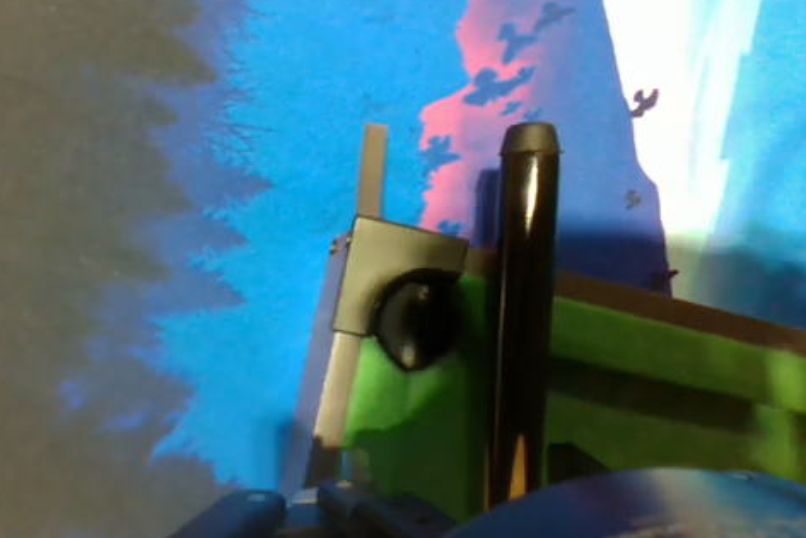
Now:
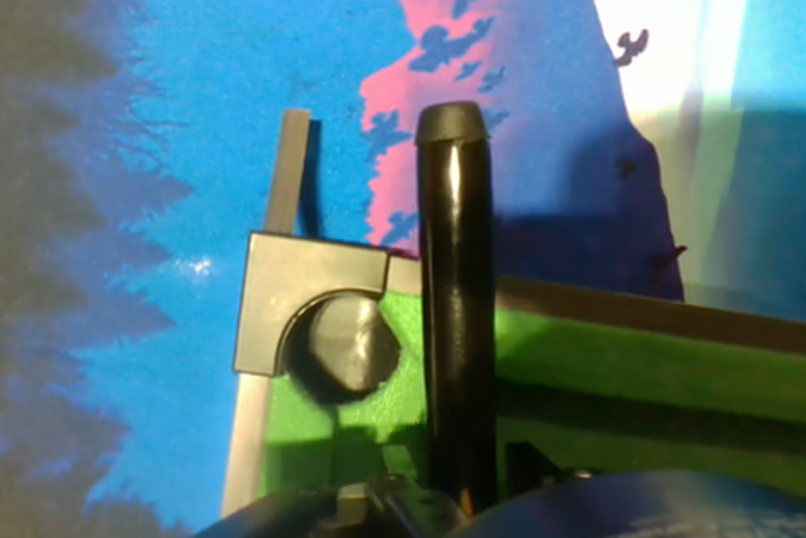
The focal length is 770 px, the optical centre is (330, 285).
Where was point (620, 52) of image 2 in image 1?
[635, 105]
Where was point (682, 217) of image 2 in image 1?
[676, 246]
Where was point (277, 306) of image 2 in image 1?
[373, 279]
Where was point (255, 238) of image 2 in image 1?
[359, 220]
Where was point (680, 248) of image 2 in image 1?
[673, 271]
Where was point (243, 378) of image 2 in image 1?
[338, 336]
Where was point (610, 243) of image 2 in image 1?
[618, 263]
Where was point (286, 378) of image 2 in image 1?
[373, 339]
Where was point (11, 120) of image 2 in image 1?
[118, 112]
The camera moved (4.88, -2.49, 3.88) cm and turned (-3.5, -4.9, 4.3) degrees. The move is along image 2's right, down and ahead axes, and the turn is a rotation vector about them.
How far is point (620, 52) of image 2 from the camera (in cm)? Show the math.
Same point in image 1: (635, 105)
Lens distortion: small
With the camera's turn undone = (635, 105) rotated by (3.5, 4.9, -4.3) degrees = (703, 20)
Disparity in x = 703 - 620 = 83 px
Pixels from centre = 703 - 330 = 373 px
Depth = (focal length × move right - pixels from centre × move ahead) / disparity = (770 × 4.88 - 373 × 3.88) / 83 = (3757.6 - 1447.24) / 83 = 2310.36 / 83 = 27.8 cm
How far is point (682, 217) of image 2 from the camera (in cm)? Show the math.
Same point in image 1: (676, 246)
Lens distortion: small
With the camera's turn undone = (676, 246) rotated by (3.5, 4.9, -4.3) degrees = (755, 166)
Disparity in x = 755 - 682 = 73 px
Pixels from centre = 755 - 330 = 425 px
Depth = (focal length × move right - pixels from centre × move ahead) / disparity = (770 × 4.88 - 425 × 3.88) / 73 = (3757.6 - 1649) / 73 = 2108.6 / 73 = 28.9 cm
